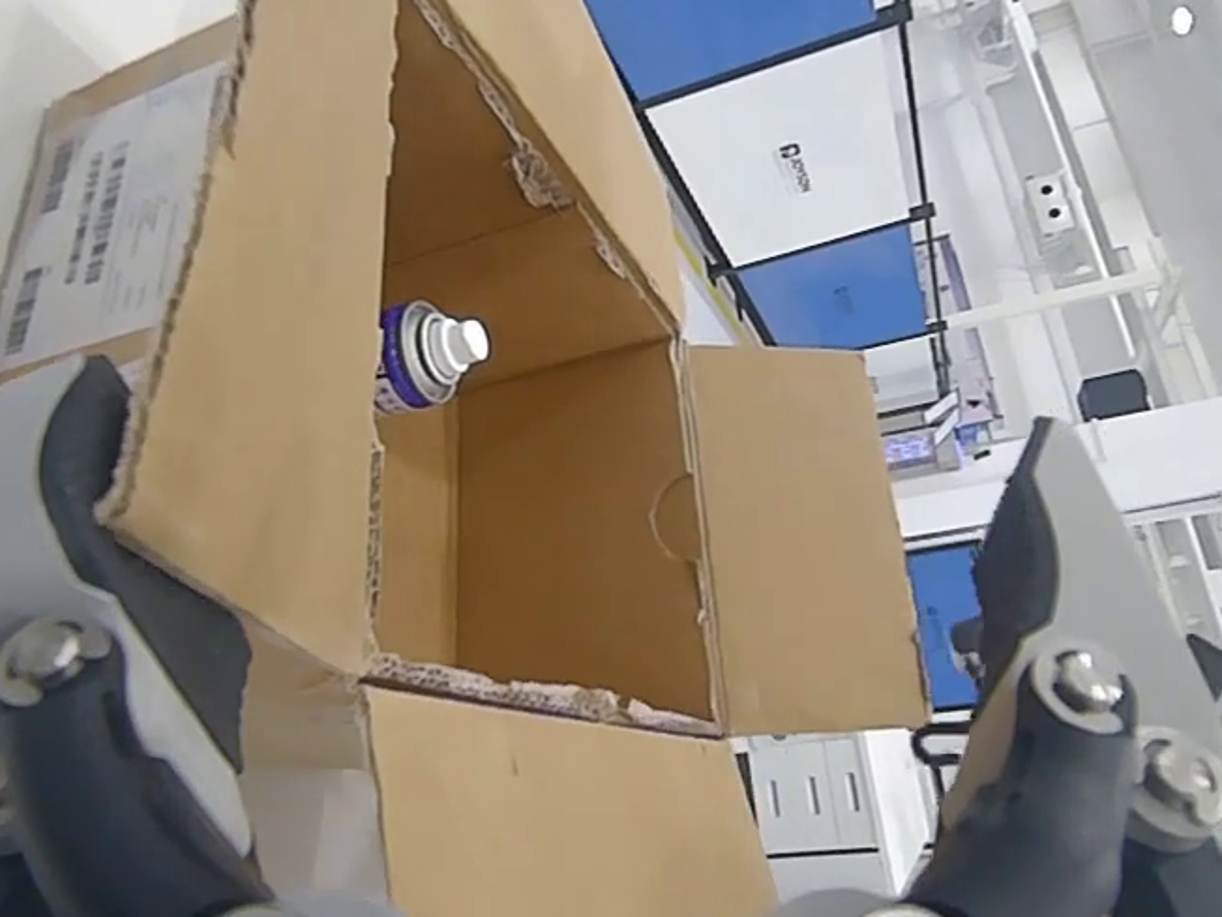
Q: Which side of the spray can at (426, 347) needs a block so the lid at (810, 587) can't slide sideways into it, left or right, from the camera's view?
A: right
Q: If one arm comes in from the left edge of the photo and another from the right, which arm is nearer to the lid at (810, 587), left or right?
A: right
